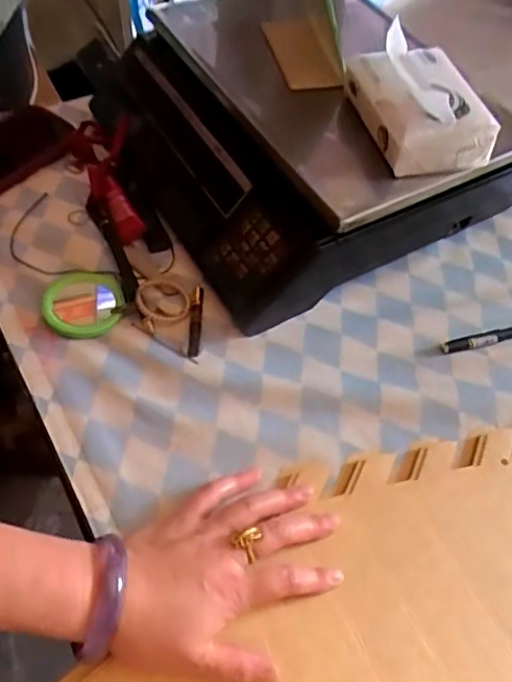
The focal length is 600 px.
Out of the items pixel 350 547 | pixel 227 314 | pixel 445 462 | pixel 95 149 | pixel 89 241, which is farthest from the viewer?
pixel 95 149

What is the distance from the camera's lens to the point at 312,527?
1.355ft

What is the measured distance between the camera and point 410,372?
0.514 m

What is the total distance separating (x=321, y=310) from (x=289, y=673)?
285 millimetres

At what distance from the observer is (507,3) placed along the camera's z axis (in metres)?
0.786

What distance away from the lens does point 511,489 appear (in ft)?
1.475

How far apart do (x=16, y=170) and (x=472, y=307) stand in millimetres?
475

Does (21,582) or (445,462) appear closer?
(21,582)

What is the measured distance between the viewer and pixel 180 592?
1.184 ft

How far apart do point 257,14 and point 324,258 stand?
0.368 meters

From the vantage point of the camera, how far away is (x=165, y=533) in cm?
40.0

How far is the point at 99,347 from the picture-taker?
509mm

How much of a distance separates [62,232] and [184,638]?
390 mm

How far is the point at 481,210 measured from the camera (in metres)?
0.570

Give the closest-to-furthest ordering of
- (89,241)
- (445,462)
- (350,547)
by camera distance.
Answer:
(350,547)
(445,462)
(89,241)

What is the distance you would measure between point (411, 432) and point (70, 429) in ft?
0.870

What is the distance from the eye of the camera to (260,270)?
512mm

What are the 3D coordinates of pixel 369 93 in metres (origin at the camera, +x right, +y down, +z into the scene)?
(0.092, -0.199, 0.476)

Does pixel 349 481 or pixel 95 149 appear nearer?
pixel 349 481

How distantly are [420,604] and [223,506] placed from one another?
0.145 meters

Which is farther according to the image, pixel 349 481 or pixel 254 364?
pixel 254 364

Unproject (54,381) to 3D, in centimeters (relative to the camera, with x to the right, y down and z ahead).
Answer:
(-16.0, 3.2, 48.4)

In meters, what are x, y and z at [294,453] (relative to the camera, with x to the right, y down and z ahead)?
(0.030, 0.085, 0.464)
